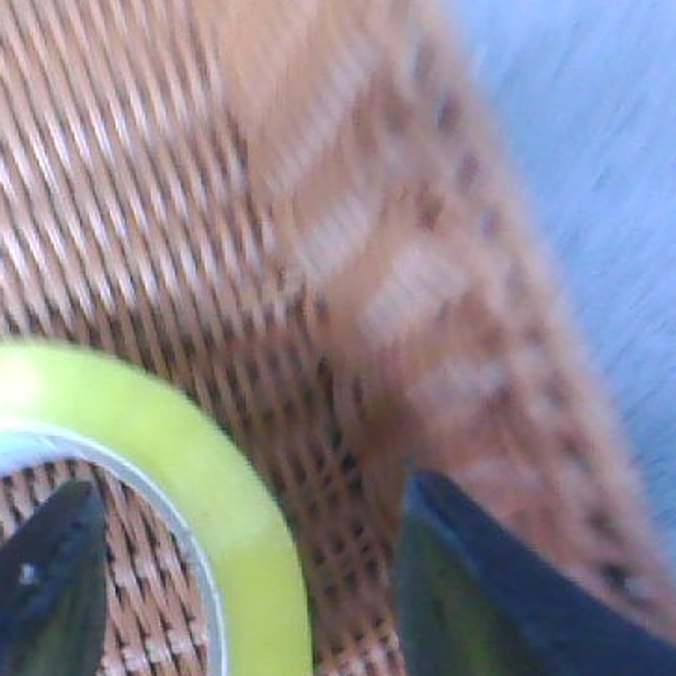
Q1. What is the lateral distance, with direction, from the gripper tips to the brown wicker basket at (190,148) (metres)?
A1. left: 0.011

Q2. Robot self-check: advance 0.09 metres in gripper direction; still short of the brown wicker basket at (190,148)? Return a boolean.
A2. true

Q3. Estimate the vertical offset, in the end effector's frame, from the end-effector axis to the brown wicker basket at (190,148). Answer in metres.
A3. up: 0.033

